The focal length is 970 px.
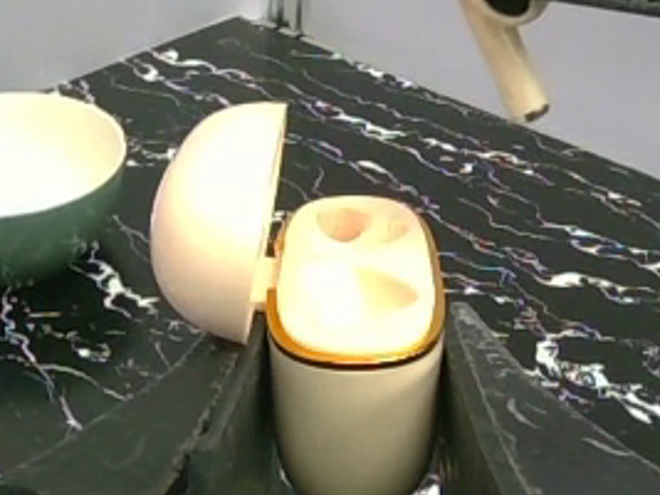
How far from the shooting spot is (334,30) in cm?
102.4

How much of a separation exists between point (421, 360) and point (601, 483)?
38 millimetres

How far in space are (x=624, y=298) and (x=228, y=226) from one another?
1.912 ft

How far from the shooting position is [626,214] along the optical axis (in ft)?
2.42

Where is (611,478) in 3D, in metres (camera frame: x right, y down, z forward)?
(0.024, 0.019, 0.081)

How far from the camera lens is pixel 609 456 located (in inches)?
3.47

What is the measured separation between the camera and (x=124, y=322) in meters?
0.60

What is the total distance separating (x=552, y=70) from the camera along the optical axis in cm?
87.6

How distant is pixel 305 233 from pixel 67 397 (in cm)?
44.9

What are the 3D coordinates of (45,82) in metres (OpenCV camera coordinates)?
(-0.248, -0.144, 0.845)

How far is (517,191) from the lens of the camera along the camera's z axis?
0.76 metres

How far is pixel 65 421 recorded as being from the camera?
0.53m

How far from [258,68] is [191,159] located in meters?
0.80

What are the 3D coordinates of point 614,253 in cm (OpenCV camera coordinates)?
(20.8, 0.4, 69.7)

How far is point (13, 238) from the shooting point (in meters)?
0.57

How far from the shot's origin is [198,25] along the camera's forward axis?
971mm

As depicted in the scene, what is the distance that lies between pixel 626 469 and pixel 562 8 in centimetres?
81.6
